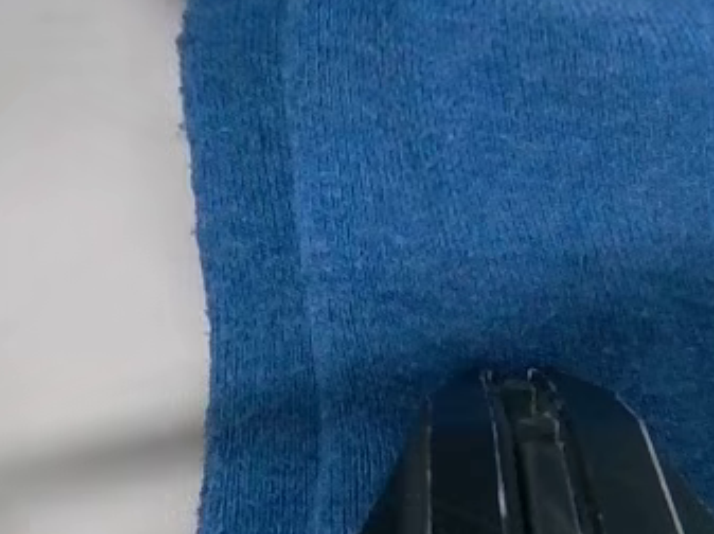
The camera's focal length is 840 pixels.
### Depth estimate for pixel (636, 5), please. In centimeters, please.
11.0 cm

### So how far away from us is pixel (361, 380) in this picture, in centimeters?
9.4 cm

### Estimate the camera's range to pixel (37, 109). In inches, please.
4.6 in

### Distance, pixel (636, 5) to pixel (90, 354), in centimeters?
8.3 cm

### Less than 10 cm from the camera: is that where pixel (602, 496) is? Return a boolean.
true

